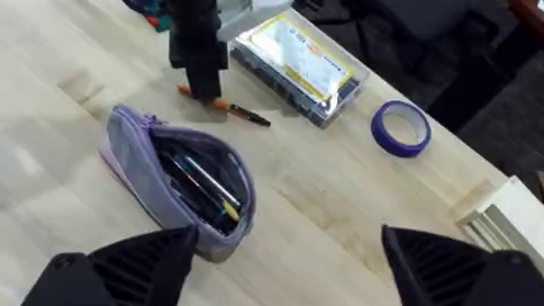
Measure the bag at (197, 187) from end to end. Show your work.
Actual size ≈ 21.0 cm
Opposite edges: (109, 120), (251, 228)
Size in the image = √((251 − 109)² + (228 − 120)²) = 178 px
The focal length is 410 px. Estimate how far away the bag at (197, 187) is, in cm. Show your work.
Depth = focal length × actual size ÷ size in the image = 410 × 21.0 ÷ 178 = 48.4 cm
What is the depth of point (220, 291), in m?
0.495
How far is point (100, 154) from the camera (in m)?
0.527
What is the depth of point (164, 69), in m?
0.612
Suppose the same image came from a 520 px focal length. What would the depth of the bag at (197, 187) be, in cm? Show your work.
Depth = focal length × actual size ÷ size in the image = 520 × 21.0 ÷ 178 = 61.3 cm
